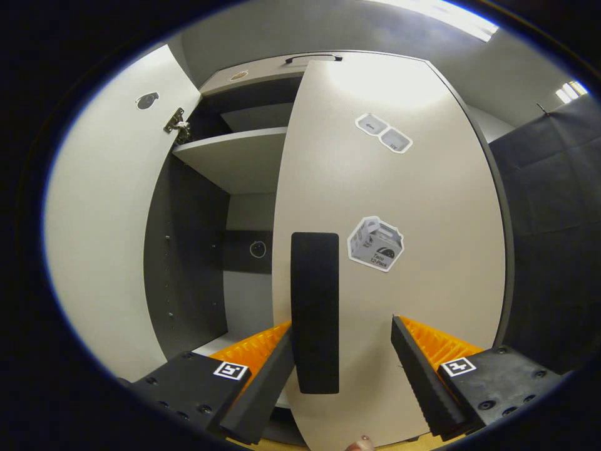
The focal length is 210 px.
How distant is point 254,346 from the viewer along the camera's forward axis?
0.333ft

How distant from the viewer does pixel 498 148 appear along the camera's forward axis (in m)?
0.621

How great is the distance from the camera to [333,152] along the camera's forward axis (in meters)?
0.170

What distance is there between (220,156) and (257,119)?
185 mm

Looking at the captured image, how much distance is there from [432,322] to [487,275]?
0.081 m

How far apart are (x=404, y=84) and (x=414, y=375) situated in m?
0.361

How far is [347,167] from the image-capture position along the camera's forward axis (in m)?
0.165

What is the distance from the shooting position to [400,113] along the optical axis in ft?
0.574

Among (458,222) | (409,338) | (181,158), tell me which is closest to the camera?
(409,338)

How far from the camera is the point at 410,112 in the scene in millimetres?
175

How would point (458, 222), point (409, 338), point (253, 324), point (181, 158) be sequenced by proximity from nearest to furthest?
point (409, 338) < point (458, 222) < point (181, 158) < point (253, 324)

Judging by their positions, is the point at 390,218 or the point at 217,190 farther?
the point at 217,190

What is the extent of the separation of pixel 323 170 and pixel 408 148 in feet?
0.299

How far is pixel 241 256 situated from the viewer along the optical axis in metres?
0.470

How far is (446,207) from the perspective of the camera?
0.146 meters

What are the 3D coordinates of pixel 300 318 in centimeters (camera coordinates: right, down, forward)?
(-0.2, 6.8, 11.7)

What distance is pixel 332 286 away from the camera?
0.387 ft

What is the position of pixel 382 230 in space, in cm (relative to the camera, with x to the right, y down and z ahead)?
(6.5, 0.4, 14.9)

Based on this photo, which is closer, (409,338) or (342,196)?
(409,338)

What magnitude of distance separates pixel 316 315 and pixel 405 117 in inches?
9.44

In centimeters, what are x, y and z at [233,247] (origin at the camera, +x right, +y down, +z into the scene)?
(-16.9, 6.1, 47.9)

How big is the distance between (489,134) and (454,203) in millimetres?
2019

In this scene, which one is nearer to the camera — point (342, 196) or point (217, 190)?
point (342, 196)
